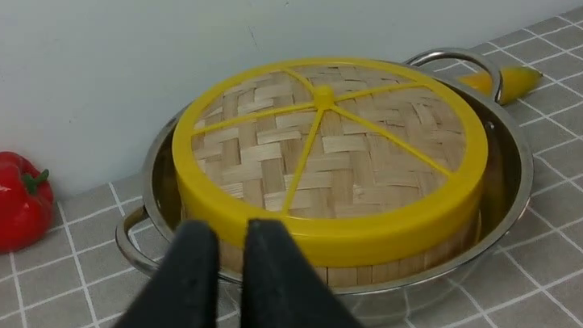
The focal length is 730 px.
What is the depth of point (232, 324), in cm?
49.8
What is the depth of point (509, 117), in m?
0.540
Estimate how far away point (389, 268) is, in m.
0.445
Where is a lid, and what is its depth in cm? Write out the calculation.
Location: (331, 145)
Opposite edges: (174, 162), (485, 162)
Size in pixels = 485 - 174 = 311 px
True size ≈ 20.7 cm
Distance from the camera = focal length * true size / size in pixels = 730 * 20.7 / 311 = 48.6 cm
